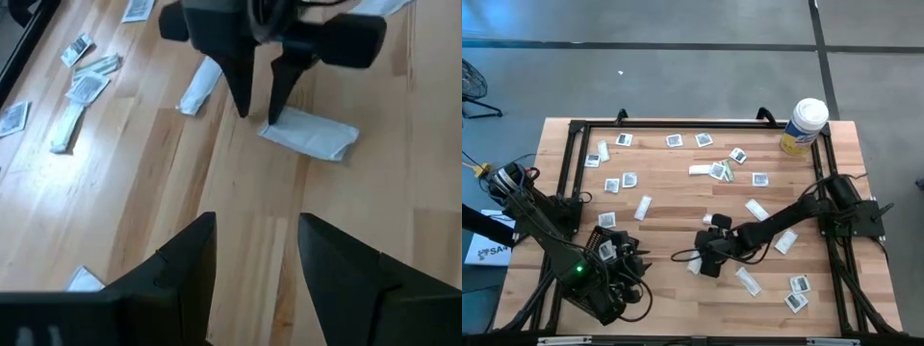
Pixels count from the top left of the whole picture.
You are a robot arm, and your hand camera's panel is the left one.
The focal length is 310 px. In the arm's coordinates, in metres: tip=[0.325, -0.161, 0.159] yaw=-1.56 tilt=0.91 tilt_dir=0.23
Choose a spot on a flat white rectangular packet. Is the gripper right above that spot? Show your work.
Flat white rectangular packet: pixel (307, 133)
Where the gripper would land: (301, 299)
Error right in the image ≈ 0.022 m
Error up in the image ≈ 0.144 m
Image right, in the arm's axes = (cos(yaw), sin(yaw)) = (cos(-1.56), sin(-1.56)) = (0.011, -1.000)
Image up, in the arm's axes = (-sin(yaw), cos(yaw)) = (1.000, 0.011)
Move = error right × image right + error up × image up = 0.022 × (0.011, -1.000) + 0.144 × (1.000, 0.011) = (0.144, -0.020) m
Target = tip + move = (0.325, -0.161) + (0.144, -0.020) = (0.469, -0.181) m
Length of the move = √(0.144² + (-0.020)²) = 0.145 m
Lined up (within 0.02 m)? 0.145 ≥ 0.02, so no
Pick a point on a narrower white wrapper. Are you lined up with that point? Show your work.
Narrower white wrapper: pixel (200, 86)
Where the gripper would land: (301, 299)
Error right in the image ≈ -0.091 m
Error up in the image ≈ 0.240 m
Image right, in the arm's axes = (cos(yaw), sin(yaw)) = (cos(-1.56), sin(-1.56)) = (0.011, -1.000)
Image up, in the arm's axes = (-sin(yaw), cos(yaw)) = (1.000, 0.011)
Move = error right × image right + error up × image up = -0.091 × (0.011, -1.000) + 0.240 × (1.000, 0.011) = (0.239, 0.094) m
Target = tip + move = (0.325, -0.161) + (0.239, 0.094) = (0.564, -0.067) m
Length of the move = √(0.239² + 0.094²) = 0.257 m
Lined up (within 0.02 m)? 0.257 ≥ 0.02, so no
